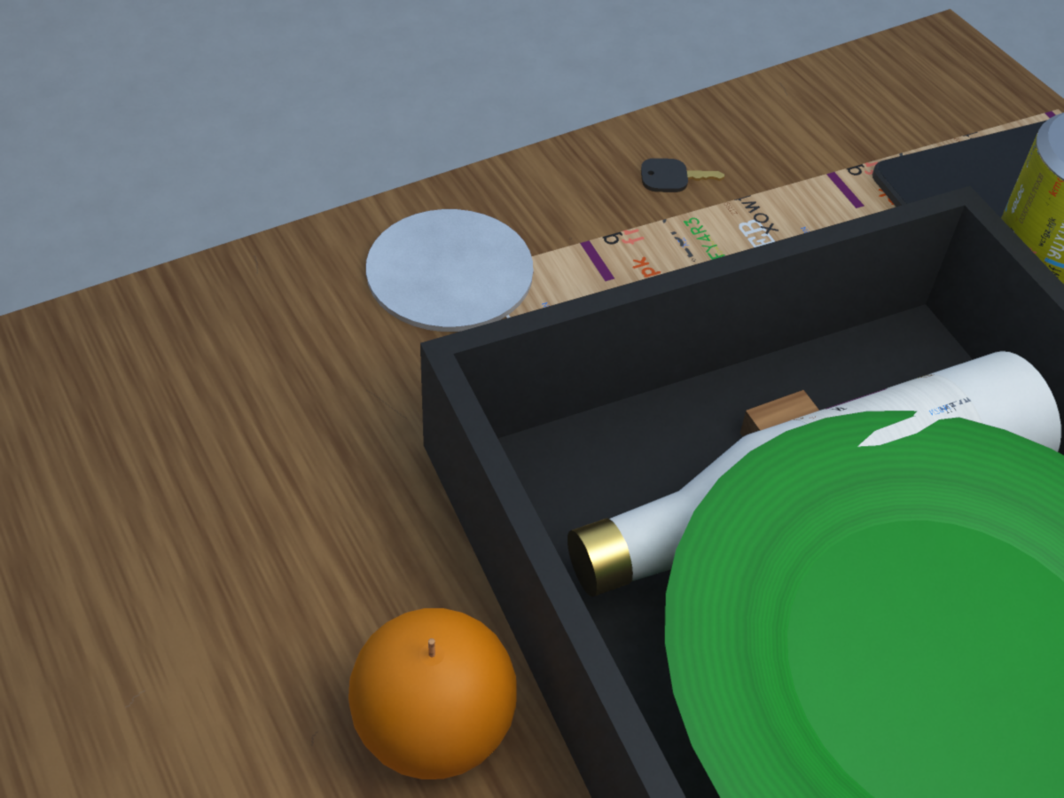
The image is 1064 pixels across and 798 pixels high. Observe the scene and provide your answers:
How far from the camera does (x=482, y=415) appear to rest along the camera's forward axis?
55.8cm

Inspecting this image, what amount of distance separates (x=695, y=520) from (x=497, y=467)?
3.32 inches

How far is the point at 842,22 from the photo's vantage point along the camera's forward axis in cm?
223.9

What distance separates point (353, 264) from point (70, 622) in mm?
250

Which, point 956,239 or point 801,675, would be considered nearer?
point 801,675

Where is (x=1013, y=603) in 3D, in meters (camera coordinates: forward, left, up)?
(0.542, -0.200, -0.085)

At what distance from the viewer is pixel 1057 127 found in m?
0.627

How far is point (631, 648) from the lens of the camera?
571mm

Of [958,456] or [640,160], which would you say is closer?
[958,456]

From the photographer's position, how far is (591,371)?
24.94 inches

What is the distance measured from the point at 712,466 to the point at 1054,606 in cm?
15.3

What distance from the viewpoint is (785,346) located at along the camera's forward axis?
27.07 inches

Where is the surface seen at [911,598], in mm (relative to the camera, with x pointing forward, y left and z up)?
(538, -157, -82)

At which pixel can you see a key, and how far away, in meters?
[671,175], 0.776 meters

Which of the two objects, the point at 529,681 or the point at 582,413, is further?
the point at 582,413

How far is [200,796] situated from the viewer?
0.524m

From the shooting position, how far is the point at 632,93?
208.6 centimetres

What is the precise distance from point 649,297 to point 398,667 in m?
0.214
